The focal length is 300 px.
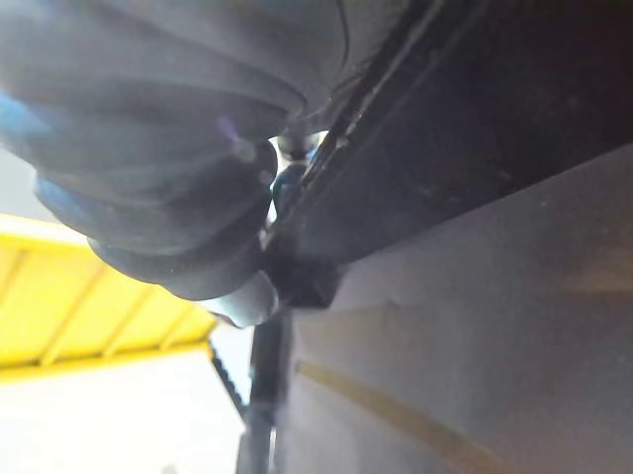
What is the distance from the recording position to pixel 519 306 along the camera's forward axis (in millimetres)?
87

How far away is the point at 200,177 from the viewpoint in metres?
0.063

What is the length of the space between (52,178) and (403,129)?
7.0 centimetres

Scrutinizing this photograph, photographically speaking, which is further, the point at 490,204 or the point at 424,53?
the point at 490,204

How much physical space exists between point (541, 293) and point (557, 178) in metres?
0.066

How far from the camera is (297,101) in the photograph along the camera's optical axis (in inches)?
2.57

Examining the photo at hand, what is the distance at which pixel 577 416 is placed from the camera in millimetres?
56

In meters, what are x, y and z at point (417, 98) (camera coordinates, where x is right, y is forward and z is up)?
(0.022, 0.060, 0.030)

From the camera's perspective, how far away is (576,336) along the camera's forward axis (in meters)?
0.092

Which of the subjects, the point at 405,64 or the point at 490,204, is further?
the point at 490,204

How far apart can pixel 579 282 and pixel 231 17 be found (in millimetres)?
125

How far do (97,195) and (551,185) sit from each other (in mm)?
93

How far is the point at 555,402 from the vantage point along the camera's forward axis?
2.39 inches

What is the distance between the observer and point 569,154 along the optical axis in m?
0.058

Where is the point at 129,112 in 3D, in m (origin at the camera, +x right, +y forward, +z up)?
(-0.028, 0.046, 0.021)

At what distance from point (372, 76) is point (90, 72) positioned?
48mm

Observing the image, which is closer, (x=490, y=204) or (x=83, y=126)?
(x=83, y=126)

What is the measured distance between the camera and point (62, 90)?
0.042 meters

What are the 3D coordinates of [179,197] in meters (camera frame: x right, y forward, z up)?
(-0.028, 0.064, 0.011)

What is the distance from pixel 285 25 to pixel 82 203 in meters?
0.053

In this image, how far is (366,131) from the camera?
0.070 metres
